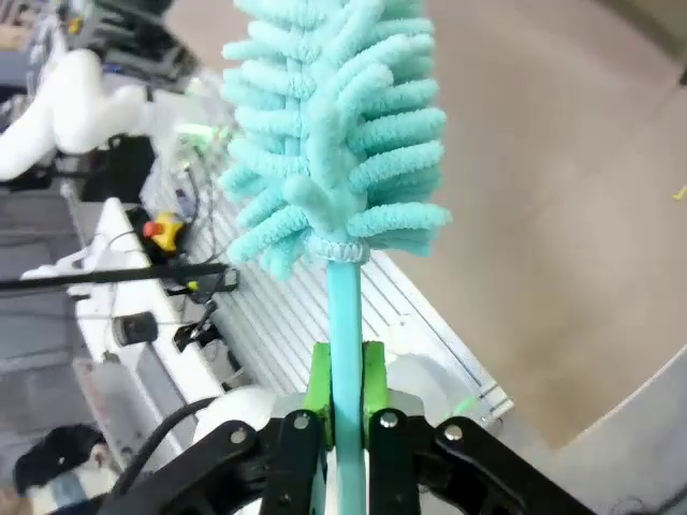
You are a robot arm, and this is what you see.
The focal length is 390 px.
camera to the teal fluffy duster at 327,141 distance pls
approx. 9.6 centimetres
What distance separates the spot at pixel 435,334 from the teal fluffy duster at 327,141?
approx. 57.8 centimetres
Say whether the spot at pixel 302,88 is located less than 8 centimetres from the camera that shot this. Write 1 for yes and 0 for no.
0
